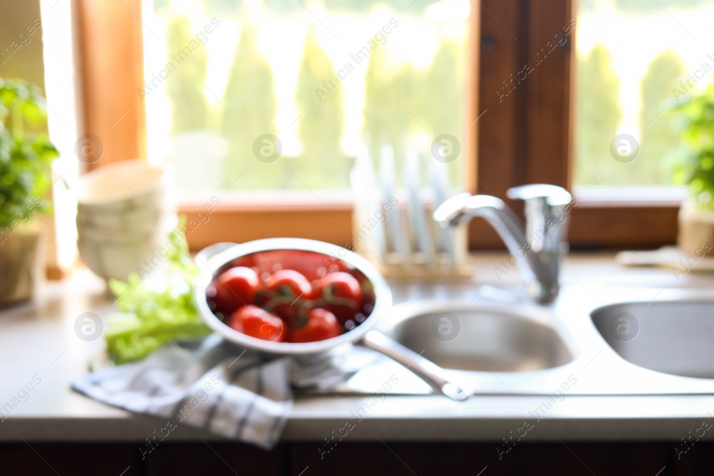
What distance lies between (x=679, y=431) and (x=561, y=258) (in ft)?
1.77

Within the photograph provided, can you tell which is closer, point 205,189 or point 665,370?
point 665,370

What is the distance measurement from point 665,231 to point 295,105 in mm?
836

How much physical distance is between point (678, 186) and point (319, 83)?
2.67 feet

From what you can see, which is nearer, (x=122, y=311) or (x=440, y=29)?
(x=122, y=311)

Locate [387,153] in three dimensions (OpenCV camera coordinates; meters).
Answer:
(0.06, -0.16, 1.20)

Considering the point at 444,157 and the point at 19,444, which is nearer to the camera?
the point at 19,444

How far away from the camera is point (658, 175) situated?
1.41m

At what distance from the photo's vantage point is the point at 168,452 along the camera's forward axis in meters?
0.71

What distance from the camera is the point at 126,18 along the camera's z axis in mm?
1301

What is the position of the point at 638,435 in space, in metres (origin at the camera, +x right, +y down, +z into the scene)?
(0.30, 0.21, 0.68)

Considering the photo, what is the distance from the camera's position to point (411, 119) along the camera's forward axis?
1371 mm

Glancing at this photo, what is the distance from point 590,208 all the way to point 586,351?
1.87 ft

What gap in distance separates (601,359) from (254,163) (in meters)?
0.83

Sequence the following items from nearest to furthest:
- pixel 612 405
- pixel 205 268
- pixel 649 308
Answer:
pixel 612 405 → pixel 205 268 → pixel 649 308

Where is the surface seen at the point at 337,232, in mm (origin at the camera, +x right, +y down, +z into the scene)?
(-42, -12, 1376)

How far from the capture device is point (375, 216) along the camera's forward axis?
3.85 feet

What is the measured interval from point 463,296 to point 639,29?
0.70 metres

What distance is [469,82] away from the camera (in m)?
1.35

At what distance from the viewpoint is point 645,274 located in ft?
4.00

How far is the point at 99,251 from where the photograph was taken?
107 centimetres

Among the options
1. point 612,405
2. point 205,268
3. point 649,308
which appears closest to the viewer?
point 612,405

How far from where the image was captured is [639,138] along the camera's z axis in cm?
138
